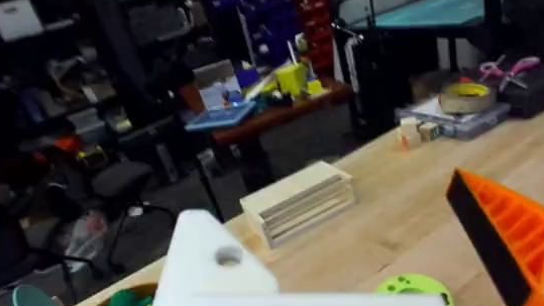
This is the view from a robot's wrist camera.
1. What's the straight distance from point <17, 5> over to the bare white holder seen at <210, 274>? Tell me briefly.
The distance is about 3.91 m.
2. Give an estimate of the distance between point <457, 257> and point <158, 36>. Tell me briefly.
The distance is about 3.66 m.
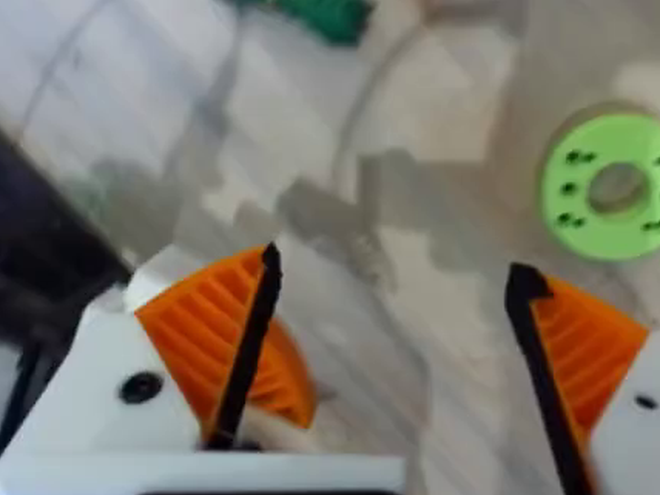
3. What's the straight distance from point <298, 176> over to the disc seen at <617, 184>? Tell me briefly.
The distance is about 0.21 m.
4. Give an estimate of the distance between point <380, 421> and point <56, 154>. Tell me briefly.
The distance is about 0.32 m.
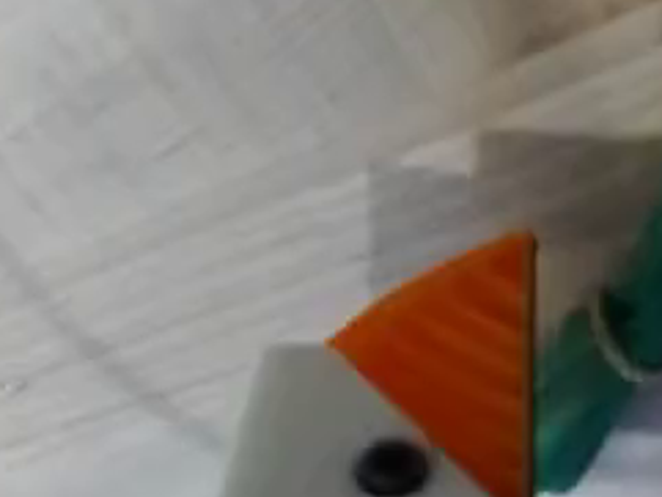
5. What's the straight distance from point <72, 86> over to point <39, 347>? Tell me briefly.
The distance is about 0.07 m.
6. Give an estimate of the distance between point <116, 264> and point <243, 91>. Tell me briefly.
The distance is about 0.06 m.
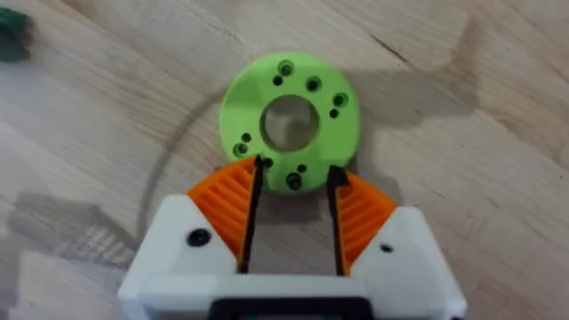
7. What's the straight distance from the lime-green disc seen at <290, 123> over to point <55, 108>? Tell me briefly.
The distance is about 0.16 m.
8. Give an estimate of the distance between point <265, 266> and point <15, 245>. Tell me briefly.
The distance is about 0.18 m.
